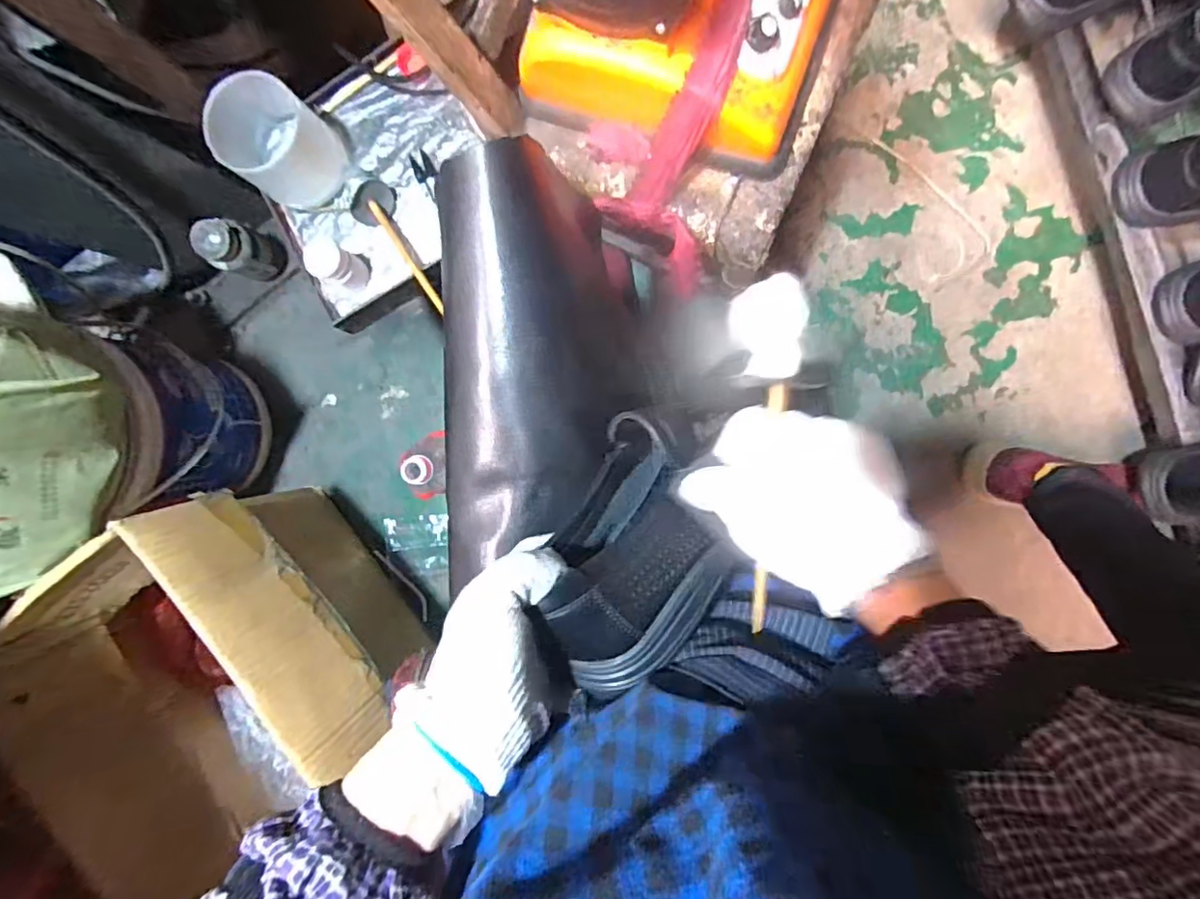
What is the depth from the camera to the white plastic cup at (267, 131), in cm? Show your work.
Edges: (210, 90), (338, 195)
Actual size across the line of sight ≈ 15.5 cm
Size in pixels = sqrt((338 - 210)^2 + (195 - 90)^2) = 166 px
Focal length ≈ 550 px
Depth = focal length * actual size / size in pixels = 550 * 15.5 / 166 = 51.4 cm
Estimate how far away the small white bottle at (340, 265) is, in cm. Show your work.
Edges: (302, 247), (368, 283)
Actual size across the line of sight ≈ 7.1 cm
Size in pixels = sqrt((368 - 302)^2 + (283 - 247)^2) = 75 px
Depth = focal length * actual size / size in pixels = 550 * 7.1 / 75 = 52.1 cm
